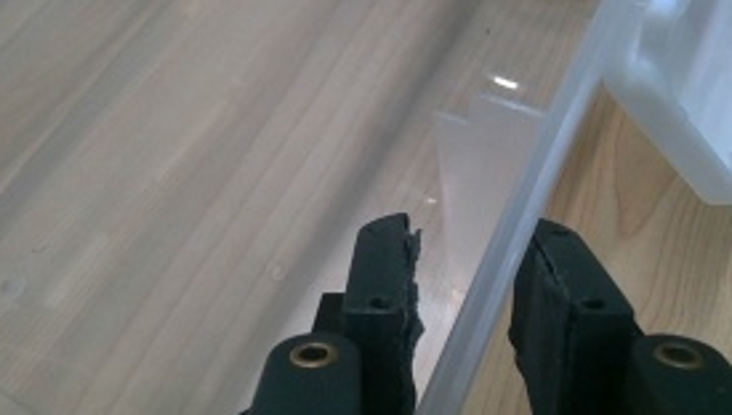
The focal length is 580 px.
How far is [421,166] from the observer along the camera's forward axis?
0.203 meters

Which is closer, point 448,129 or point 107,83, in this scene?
point 448,129

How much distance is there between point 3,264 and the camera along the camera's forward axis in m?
0.207

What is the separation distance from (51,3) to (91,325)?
0.151m

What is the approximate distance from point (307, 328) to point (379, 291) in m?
0.106

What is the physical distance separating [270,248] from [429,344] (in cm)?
6.3

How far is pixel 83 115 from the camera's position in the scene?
23.2cm

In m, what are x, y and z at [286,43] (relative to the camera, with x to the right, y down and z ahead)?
(-0.031, -0.065, 0.235)

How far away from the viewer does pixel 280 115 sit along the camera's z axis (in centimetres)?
22.0

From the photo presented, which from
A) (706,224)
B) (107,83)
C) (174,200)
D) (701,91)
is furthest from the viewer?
(107,83)

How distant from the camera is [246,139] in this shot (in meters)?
0.217

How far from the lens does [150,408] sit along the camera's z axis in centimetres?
17.8

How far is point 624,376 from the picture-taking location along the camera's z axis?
7.3 centimetres

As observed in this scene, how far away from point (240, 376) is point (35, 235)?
0.094 meters

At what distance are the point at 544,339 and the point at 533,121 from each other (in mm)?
132

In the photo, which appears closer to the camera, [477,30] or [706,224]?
[706,224]

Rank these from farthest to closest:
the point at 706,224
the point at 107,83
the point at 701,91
the point at 107,83
the point at 706,224
the point at 701,91

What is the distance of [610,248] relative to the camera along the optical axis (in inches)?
7.12

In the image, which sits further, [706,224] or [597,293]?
[706,224]

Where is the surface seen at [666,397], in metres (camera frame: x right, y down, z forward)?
(0.033, 0.021, 0.061)

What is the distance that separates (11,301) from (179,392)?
7.0 centimetres

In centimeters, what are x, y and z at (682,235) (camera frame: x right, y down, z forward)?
(10.3, 0.9, 18.0)

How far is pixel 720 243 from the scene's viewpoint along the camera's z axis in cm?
17.7
